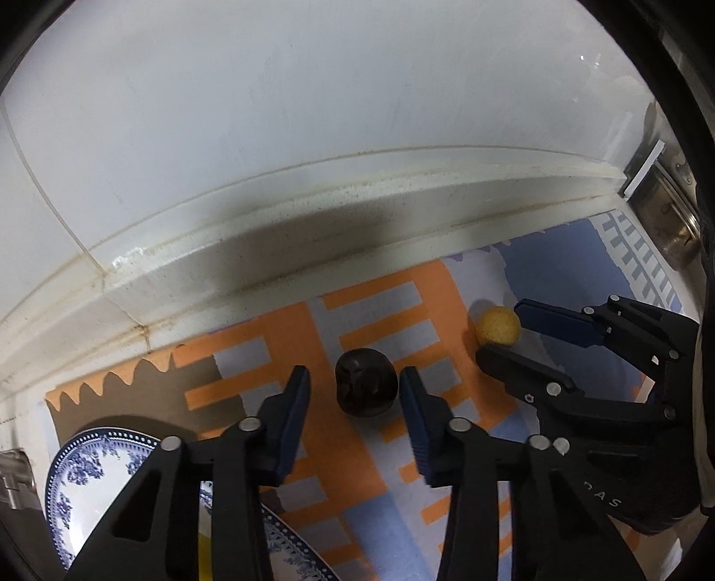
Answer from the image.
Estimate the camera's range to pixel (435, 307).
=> 15.1 cm.
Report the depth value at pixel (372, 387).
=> 11.0 cm.
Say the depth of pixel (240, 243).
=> 12.5 cm.
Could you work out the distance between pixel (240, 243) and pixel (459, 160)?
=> 14.0 cm.
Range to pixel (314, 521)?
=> 9.6 cm.
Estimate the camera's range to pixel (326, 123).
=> 10.3 cm.
